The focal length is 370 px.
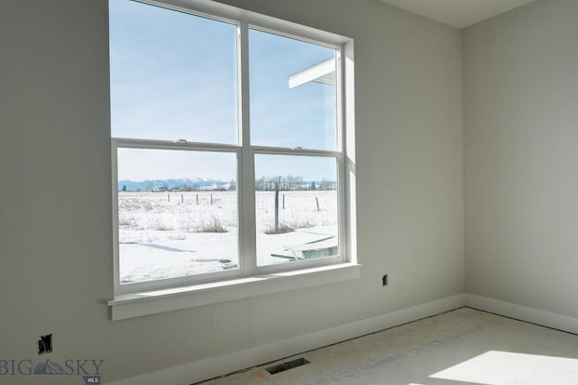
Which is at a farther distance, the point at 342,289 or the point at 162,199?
the point at 342,289

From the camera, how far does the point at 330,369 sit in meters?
2.72

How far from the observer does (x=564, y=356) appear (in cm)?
288

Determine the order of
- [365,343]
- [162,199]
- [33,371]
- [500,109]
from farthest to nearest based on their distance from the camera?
[500,109] > [365,343] > [162,199] > [33,371]

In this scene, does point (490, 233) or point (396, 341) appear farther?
point (490, 233)

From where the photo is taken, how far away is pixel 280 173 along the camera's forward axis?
3.11 m

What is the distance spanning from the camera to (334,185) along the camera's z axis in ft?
11.3

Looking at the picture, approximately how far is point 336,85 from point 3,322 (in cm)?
299

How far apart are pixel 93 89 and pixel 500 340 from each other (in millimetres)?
3701

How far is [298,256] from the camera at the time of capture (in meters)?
3.18

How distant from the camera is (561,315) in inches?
136

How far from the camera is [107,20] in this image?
2327 mm

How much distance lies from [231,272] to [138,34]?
179 centimetres

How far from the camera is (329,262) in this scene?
11.0 feet

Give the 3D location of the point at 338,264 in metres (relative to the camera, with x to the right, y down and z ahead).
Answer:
(0.45, 0.65, 3.36)

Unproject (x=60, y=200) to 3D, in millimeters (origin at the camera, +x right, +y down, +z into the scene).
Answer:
(-1335, 46, 2178)

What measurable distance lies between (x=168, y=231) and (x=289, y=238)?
1.00 meters

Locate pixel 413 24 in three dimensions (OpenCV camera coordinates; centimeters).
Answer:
(128, -172, 383)

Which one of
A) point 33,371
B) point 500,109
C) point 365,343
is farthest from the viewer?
point 500,109

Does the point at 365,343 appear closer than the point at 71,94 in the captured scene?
No

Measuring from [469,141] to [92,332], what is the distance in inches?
160

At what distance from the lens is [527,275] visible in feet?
12.2

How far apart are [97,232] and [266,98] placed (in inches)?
63.0
